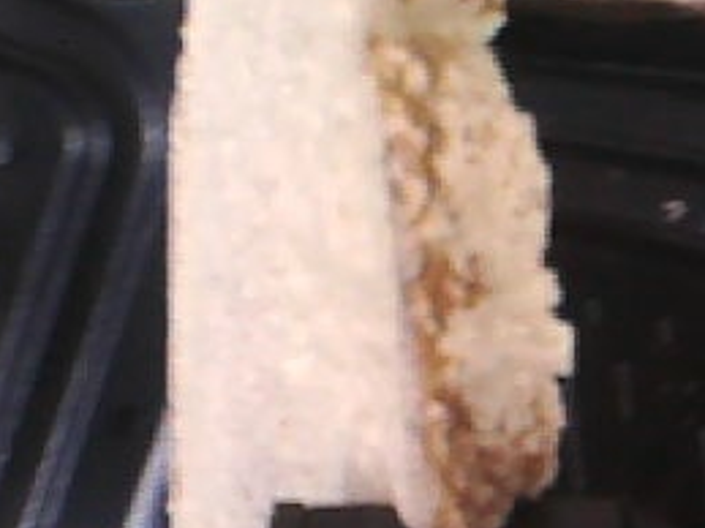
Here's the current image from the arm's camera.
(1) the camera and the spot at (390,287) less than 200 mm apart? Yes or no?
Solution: yes
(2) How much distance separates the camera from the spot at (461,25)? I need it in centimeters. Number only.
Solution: 11.5
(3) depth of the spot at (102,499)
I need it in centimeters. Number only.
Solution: 24.5
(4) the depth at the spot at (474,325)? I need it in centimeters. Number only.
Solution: 10.7
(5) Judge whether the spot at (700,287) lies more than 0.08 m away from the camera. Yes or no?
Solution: yes
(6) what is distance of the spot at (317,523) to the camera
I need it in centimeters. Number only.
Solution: 10.7
